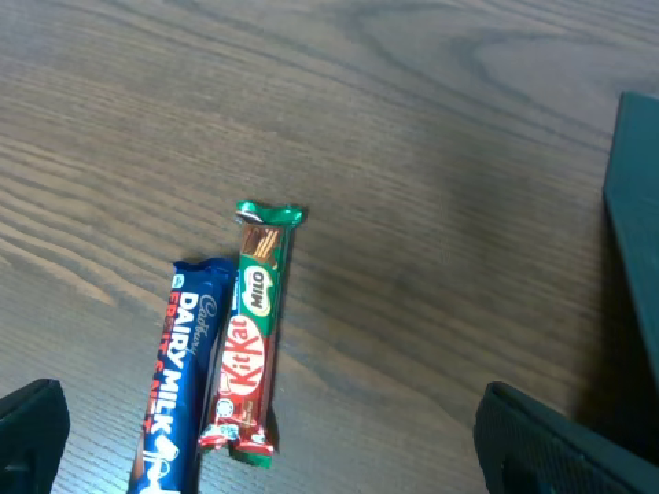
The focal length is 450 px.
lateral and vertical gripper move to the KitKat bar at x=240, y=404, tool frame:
left: 1.3 centimetres, then down: 10.1 centimetres
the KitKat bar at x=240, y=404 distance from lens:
22.9 centimetres
